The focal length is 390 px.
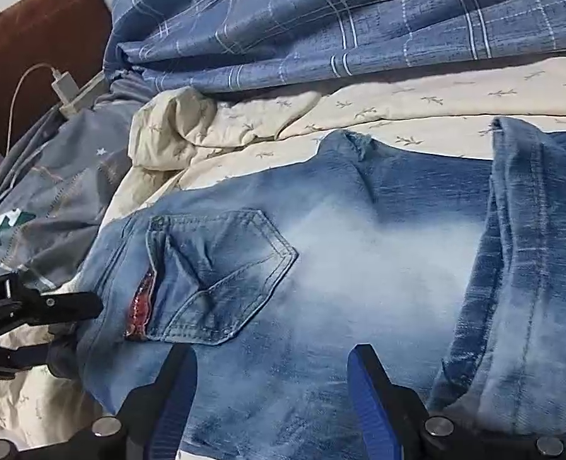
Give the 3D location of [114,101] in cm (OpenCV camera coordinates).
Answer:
(-30.1, -23.5, 62.6)

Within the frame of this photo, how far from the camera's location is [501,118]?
17.0 centimetres

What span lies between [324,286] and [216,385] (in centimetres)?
8.1

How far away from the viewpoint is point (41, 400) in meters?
0.29

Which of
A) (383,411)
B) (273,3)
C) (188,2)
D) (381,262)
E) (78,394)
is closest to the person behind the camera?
(383,411)

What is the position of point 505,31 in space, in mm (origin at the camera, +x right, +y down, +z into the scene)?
(225, -202, 306)

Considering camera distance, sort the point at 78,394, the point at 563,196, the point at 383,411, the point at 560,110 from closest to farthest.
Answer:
the point at 383,411 → the point at 563,196 → the point at 560,110 → the point at 78,394

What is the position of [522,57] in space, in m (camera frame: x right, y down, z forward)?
(0.246, -0.180, 0.315)

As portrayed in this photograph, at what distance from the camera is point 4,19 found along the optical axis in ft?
2.30

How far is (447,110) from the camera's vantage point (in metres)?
0.32

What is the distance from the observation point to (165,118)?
0.48 meters

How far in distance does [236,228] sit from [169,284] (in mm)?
63

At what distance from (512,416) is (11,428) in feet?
1.43

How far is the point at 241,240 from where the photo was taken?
0.27 m

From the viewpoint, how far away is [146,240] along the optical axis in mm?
291

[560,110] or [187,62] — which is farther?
[187,62]

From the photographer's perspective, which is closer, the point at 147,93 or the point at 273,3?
the point at 273,3

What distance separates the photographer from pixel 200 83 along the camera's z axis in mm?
534

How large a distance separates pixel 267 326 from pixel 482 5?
0.39m

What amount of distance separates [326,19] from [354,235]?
12.90 inches

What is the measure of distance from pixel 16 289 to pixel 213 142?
357 millimetres

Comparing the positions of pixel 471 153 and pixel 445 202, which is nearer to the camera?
pixel 445 202

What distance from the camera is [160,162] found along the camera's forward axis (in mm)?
478
